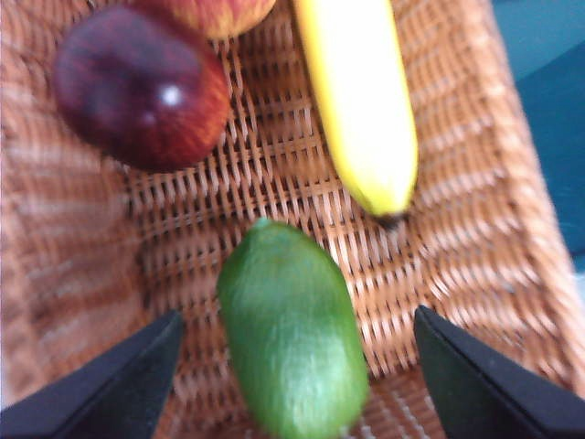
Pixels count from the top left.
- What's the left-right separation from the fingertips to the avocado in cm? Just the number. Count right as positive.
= -0.4
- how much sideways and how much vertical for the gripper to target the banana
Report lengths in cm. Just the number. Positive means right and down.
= (2.5, -5.6)
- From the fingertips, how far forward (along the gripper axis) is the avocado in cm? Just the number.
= 1.5
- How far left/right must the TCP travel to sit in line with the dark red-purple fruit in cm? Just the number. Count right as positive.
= -5.7
